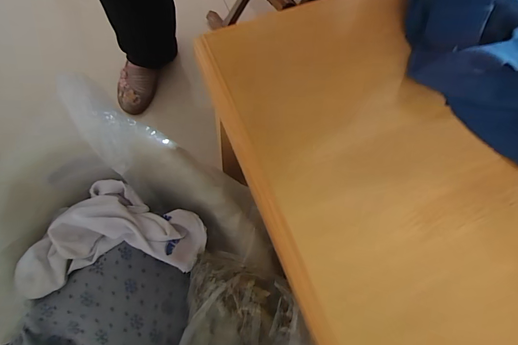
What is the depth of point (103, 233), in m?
0.34
